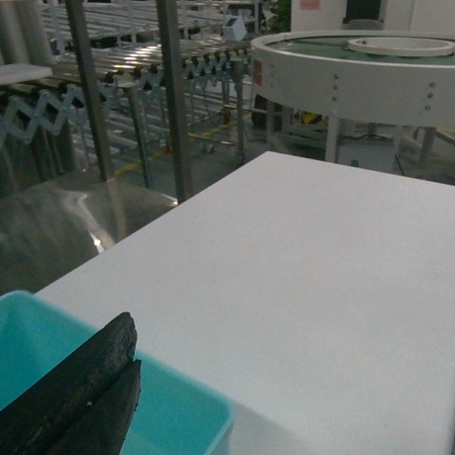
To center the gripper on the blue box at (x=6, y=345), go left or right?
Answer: Looks like left.
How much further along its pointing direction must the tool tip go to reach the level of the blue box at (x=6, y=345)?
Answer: 0.16 meters.
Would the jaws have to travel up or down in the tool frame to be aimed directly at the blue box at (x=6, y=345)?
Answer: You'd move down.
